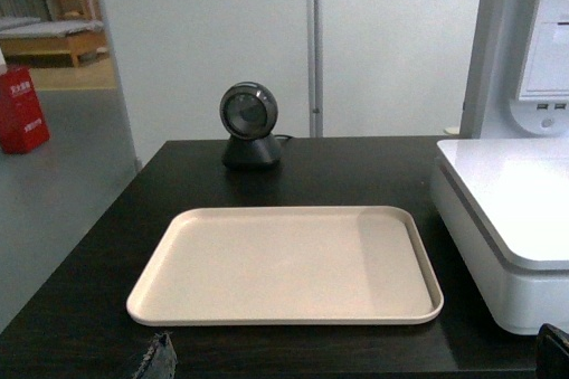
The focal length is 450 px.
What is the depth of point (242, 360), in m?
0.38
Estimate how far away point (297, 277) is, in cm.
47.5
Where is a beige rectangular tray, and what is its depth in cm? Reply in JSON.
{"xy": [261, 265], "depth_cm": 49.9}
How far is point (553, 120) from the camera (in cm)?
63.4
